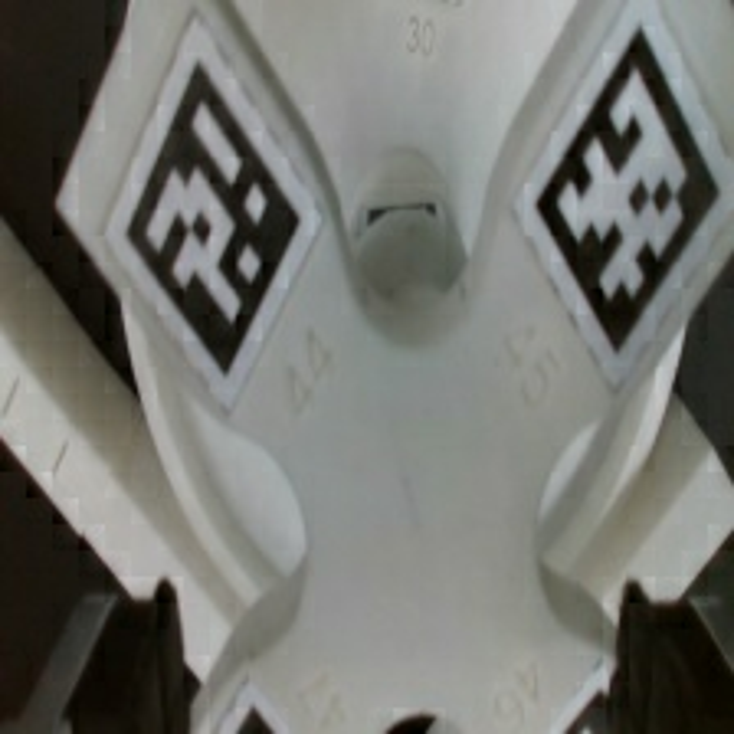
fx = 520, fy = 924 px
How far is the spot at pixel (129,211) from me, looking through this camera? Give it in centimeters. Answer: 8.3 centimeters
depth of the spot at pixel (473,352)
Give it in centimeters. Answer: 8.5 centimeters
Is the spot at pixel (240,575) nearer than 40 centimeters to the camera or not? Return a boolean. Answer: True
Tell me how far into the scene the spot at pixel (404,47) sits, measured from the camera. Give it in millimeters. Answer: 182 millimeters
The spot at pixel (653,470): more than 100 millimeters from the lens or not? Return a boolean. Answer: True
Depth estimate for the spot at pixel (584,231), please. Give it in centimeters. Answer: 7.9 centimeters
